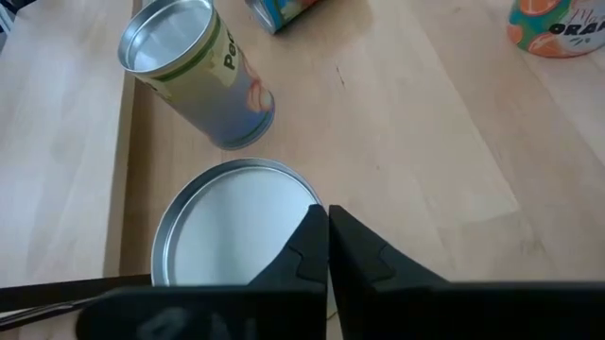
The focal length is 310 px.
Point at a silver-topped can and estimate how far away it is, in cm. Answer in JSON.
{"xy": [180, 52], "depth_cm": 17.5}
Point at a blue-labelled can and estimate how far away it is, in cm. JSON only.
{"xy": [280, 14], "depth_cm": 26.9}
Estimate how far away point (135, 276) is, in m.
0.214
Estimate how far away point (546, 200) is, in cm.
17.1
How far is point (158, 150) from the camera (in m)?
0.285
